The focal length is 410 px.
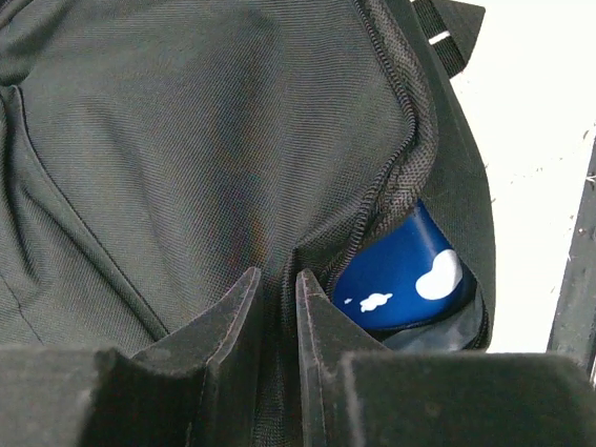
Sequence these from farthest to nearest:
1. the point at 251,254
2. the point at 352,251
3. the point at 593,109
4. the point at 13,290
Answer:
1. the point at 593,109
2. the point at 13,290
3. the point at 251,254
4. the point at 352,251

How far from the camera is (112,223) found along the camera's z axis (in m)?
0.198

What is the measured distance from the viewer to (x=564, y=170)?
25.0cm

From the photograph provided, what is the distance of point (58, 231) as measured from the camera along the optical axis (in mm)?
204

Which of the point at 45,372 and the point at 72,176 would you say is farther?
the point at 72,176

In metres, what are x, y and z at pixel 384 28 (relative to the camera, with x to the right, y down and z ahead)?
(0.035, -0.078, 0.165)

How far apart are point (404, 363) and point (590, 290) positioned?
11.07 inches

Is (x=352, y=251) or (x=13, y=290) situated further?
(x=13, y=290)

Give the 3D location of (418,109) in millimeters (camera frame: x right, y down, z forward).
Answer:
(46, -43, 157)

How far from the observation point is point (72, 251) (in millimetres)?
199

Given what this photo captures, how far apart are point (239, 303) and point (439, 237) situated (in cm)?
11.9

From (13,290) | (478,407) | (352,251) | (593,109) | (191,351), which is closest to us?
(478,407)

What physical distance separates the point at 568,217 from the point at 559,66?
0.299 feet

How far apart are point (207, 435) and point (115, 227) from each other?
0.520 ft

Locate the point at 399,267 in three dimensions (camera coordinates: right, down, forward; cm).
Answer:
(4.9, 2.1, 19.9)

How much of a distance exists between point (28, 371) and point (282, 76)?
17.5 centimetres

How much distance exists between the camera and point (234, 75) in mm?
193

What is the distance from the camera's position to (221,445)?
0.070 meters

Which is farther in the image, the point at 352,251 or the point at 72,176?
the point at 72,176

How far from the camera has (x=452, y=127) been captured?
0.185 meters

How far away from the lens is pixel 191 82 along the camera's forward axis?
19.5cm

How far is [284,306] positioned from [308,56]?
111 millimetres

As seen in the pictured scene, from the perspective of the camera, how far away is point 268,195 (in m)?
0.180
